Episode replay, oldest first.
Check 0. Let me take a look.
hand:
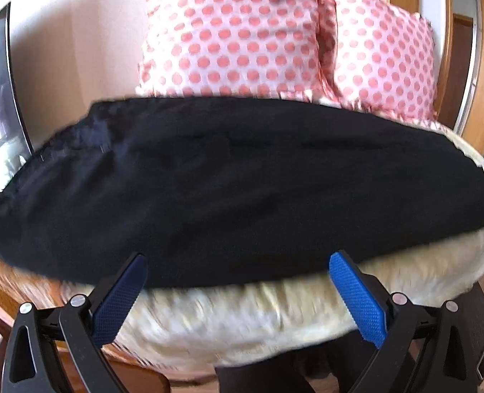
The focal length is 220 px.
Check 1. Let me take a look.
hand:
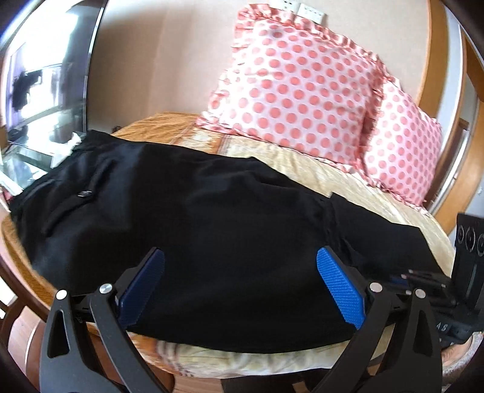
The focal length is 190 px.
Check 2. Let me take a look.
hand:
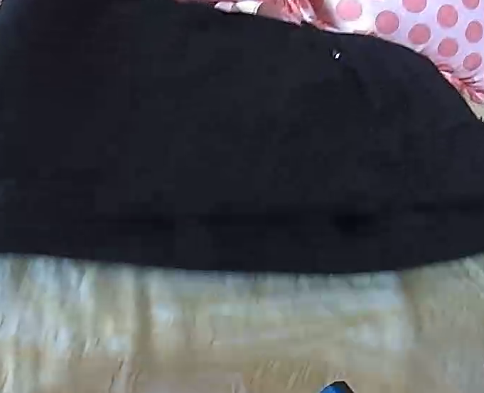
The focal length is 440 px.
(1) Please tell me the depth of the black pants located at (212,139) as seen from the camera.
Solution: Estimated at 199 mm.
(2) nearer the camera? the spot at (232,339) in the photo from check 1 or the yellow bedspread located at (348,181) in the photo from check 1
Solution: I'd say the spot at (232,339) in the photo from check 1.
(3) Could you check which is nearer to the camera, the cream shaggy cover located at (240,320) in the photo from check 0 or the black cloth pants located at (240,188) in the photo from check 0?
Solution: That's the cream shaggy cover.
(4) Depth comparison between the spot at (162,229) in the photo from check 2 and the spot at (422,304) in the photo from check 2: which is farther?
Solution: The spot at (422,304) in the photo from check 2 sits farther back.
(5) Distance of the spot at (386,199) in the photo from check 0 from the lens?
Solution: The spot at (386,199) in the photo from check 0 sits about 195 mm away.
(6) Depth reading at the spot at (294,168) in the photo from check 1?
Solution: It's 384 mm away.
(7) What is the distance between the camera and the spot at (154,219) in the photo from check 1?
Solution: It's roughly 156 mm from the lens.
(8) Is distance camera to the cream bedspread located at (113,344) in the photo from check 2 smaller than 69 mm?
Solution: no
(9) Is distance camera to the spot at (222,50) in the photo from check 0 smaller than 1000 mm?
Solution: yes
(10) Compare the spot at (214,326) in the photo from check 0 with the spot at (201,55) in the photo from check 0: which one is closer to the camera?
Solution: The spot at (214,326) in the photo from check 0, by the look of it.
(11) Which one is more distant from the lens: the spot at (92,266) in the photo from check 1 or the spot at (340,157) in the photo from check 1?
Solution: I'd go with the spot at (340,157) in the photo from check 1.
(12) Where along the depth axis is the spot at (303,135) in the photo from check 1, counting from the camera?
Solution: Close to 458 mm.
